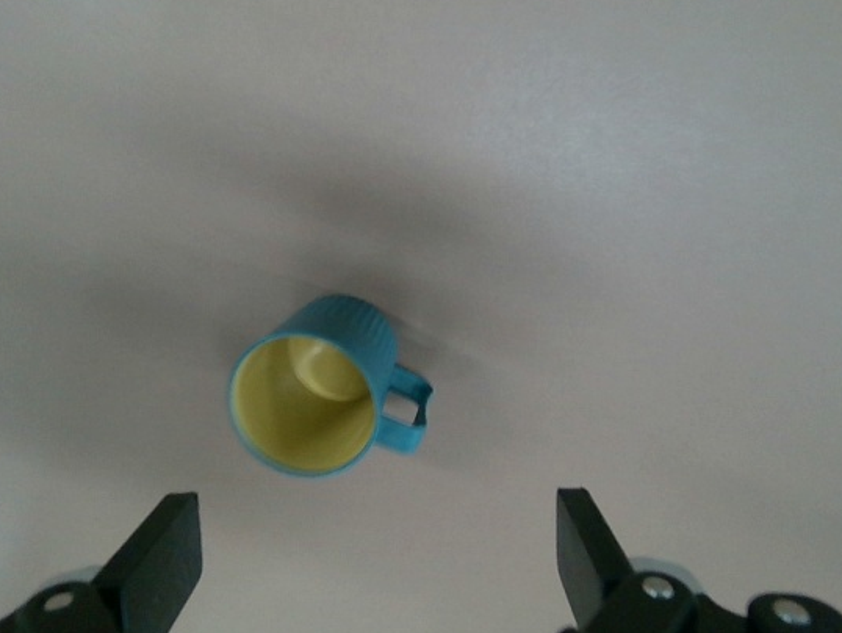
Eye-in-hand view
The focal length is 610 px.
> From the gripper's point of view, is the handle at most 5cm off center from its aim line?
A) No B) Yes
A)
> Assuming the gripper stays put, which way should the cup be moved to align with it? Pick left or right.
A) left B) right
B)
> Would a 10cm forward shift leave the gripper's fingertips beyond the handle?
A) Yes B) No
B)
